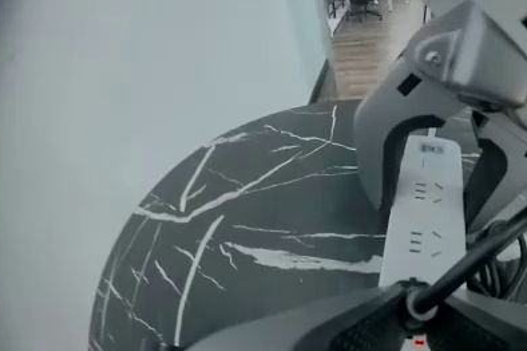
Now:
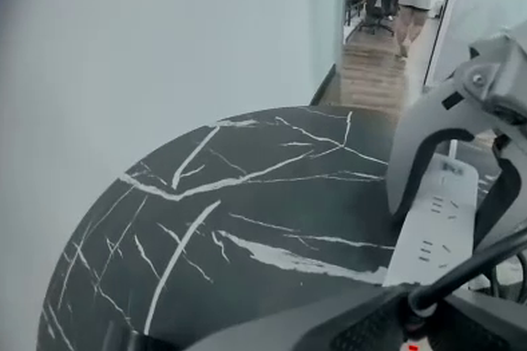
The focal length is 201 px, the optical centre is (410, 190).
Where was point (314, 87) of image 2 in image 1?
[311, 85]
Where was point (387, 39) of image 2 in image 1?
[376, 24]
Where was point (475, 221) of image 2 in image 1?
[464, 201]
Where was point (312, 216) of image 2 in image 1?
[306, 215]
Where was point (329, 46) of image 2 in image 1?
[317, 41]
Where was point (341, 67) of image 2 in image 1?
[334, 60]
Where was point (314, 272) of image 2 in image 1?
[312, 268]
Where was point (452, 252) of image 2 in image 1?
[443, 237]
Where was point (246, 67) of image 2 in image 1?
[237, 80]
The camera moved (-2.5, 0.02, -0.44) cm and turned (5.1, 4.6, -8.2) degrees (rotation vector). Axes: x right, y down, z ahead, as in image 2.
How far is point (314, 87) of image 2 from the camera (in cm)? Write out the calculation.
Match in image 1: (311, 85)
Lens distortion: too large to triangulate
Estimated depth ≈ 132.7 cm
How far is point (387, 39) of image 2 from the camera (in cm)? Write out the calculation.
Match in image 1: (376, 24)
Lens distortion: too large to triangulate
Estimated depth ≈ 281.4 cm
